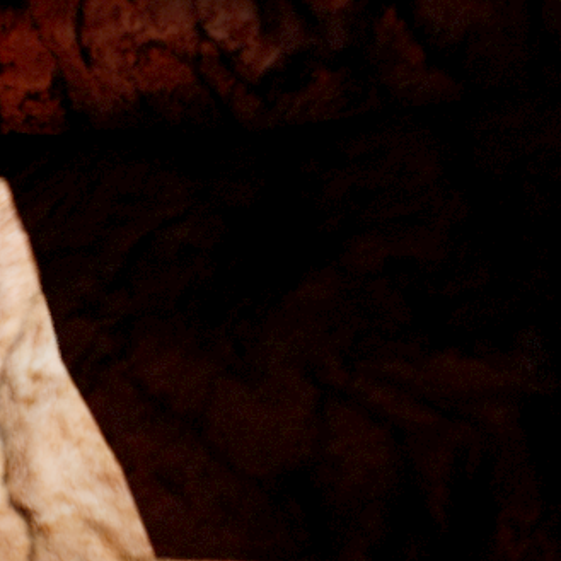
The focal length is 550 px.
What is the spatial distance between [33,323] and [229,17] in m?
3.05

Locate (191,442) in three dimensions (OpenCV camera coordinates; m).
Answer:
(-0.58, 1.04, 3.56)

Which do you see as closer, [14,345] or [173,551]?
[173,551]

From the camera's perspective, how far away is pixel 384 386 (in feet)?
11.0

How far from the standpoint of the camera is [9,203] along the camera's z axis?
542 centimetres

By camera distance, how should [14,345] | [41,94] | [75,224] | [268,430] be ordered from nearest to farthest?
[268,430]
[14,345]
[75,224]
[41,94]

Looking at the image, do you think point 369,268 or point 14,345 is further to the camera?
point 14,345

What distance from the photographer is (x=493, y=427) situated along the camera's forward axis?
3.12 metres

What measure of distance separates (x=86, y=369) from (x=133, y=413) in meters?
0.57

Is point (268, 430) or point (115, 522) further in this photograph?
point (115, 522)

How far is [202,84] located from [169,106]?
17.1 inches

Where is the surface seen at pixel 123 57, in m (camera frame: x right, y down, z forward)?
(-1.50, -2.13, 5.04)

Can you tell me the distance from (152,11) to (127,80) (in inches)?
29.7

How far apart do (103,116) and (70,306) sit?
2.44 m

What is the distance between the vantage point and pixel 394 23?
441cm

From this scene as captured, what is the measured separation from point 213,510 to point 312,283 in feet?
5.32

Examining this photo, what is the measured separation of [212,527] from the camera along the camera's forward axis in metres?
3.55

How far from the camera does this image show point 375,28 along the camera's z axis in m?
4.41

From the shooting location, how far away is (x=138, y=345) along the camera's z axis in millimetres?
3927

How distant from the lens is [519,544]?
10.1ft

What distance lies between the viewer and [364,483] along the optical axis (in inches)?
128

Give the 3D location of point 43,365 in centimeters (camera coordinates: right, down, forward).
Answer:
(-186, 66, 423)

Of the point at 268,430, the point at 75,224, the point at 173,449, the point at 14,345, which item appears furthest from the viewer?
the point at 75,224
